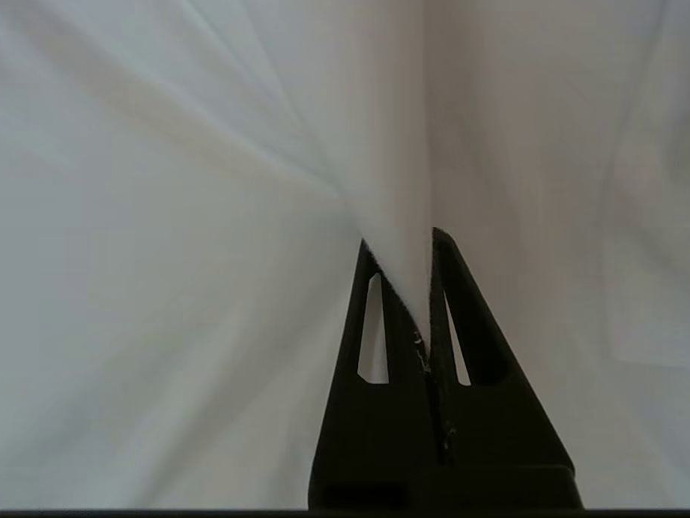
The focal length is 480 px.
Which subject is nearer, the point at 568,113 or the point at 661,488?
the point at 568,113

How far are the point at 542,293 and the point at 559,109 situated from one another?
6.3 cm

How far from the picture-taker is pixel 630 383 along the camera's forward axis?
171mm

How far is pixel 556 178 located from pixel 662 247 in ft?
0.130

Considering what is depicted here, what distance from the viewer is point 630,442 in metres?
0.179

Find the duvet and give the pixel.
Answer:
(119, 211)

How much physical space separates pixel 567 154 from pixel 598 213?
2.2 cm

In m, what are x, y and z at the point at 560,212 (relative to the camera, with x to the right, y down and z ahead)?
(0.073, -0.016, 0.161)

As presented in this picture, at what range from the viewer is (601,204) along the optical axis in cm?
15.4

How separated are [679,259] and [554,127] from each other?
5.8cm

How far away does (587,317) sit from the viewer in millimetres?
169

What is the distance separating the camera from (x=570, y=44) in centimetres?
14.9

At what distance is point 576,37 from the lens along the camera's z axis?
14.8 cm

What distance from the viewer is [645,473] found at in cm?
18.2

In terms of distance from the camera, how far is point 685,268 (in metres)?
0.147

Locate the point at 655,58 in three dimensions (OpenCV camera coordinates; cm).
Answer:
(9.5, -6.2, 14.3)
